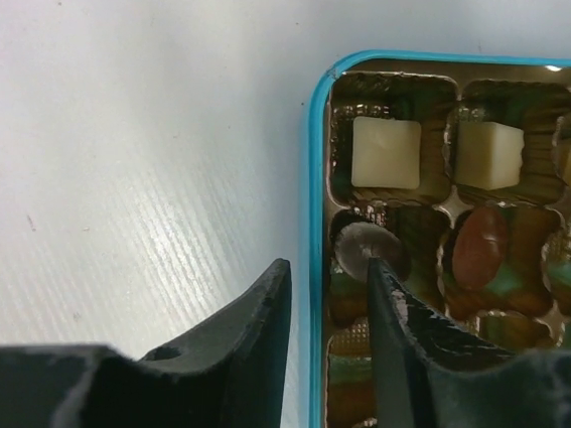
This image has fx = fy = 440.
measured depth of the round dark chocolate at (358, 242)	16.4 cm
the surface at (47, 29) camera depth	17.7 cm
